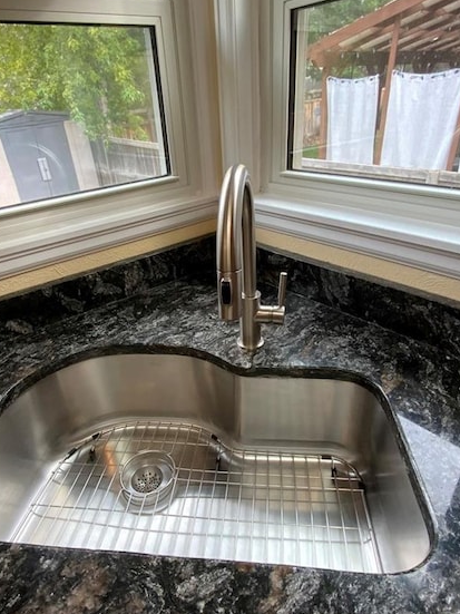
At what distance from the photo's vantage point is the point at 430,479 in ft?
1.87

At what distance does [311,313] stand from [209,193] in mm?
448

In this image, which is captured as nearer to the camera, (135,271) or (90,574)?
(90,574)

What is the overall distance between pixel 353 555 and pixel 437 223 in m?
0.63

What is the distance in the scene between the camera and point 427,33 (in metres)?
0.77

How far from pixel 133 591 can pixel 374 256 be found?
72 centimetres

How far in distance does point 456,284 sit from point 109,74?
0.86 meters

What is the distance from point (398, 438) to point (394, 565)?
0.20 m

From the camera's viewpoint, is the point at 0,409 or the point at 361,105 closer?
the point at 0,409

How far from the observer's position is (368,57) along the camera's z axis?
0.85 metres

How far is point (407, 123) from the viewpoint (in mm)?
835

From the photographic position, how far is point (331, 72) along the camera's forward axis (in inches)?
36.4

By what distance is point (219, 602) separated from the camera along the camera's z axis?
0.44m

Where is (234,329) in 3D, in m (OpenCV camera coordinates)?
(0.01, 0.05, 0.93)

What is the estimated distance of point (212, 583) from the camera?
458mm

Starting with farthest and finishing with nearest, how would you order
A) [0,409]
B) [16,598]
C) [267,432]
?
[267,432]
[0,409]
[16,598]

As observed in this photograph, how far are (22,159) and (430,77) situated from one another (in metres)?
0.83

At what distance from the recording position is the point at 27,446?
0.82 metres

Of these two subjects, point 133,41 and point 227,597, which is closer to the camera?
point 227,597

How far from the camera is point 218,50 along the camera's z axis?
3.30ft

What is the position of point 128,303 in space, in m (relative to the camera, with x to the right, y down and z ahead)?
(-0.27, -0.01, 1.06)

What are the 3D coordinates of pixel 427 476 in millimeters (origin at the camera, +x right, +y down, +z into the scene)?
(276, 239, 575)

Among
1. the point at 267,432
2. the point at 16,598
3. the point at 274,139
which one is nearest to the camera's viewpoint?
the point at 16,598
